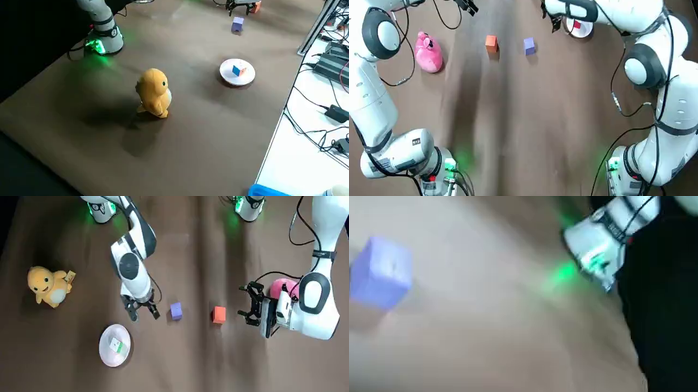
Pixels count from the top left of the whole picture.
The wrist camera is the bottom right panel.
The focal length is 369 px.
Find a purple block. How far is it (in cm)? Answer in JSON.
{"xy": [381, 273], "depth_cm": 44.8}
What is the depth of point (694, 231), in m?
0.972
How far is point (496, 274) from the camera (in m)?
0.740
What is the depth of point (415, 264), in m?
0.594
